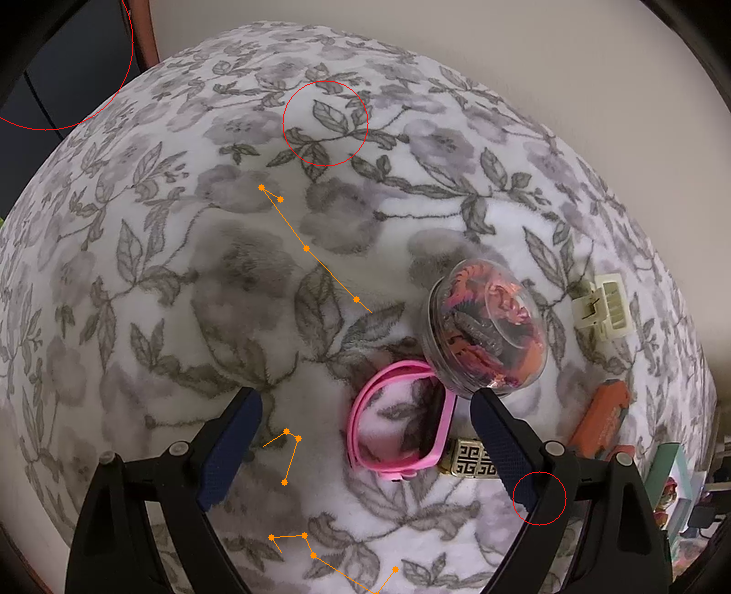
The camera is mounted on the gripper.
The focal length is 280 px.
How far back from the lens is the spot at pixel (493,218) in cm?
Looks like 18.1 cm.
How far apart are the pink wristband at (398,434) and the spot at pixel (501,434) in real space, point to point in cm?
Roughly 6.4 cm in a straight line.
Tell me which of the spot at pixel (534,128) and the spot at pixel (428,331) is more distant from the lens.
Looks like the spot at pixel (534,128).
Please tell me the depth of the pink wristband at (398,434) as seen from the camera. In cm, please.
Somewhere near 13.5 cm.
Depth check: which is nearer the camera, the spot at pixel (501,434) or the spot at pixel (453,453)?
The spot at pixel (501,434) is closest.
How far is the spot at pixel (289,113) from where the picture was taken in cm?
Maybe 19.2 cm.
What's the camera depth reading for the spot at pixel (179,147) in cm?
The spot at pixel (179,147) sits about 17.1 cm away.
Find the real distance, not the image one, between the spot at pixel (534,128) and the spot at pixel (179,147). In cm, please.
37.7 cm or so.
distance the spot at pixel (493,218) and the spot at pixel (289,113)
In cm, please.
They're about 19.0 cm apart.
